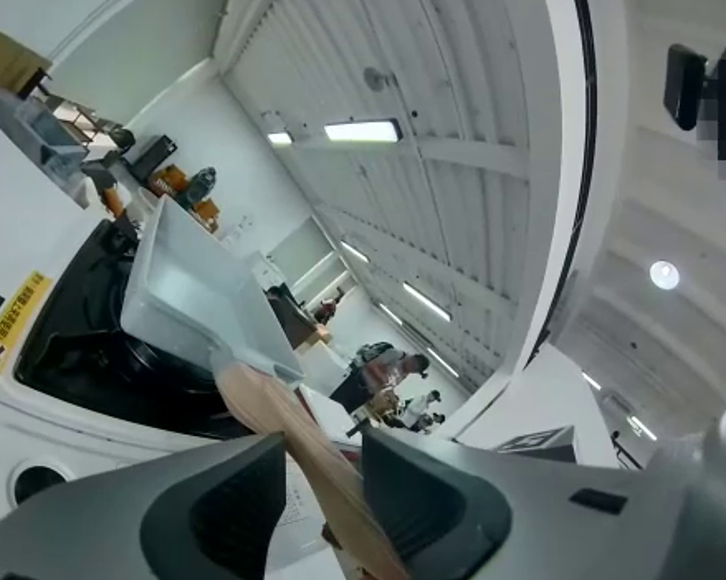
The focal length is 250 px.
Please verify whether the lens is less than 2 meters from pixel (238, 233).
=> no
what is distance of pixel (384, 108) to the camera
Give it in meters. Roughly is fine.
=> 2.2
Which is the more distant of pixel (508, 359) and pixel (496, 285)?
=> pixel (508, 359)
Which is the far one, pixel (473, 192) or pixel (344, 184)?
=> pixel (344, 184)
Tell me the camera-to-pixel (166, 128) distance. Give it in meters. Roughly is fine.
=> 3.5
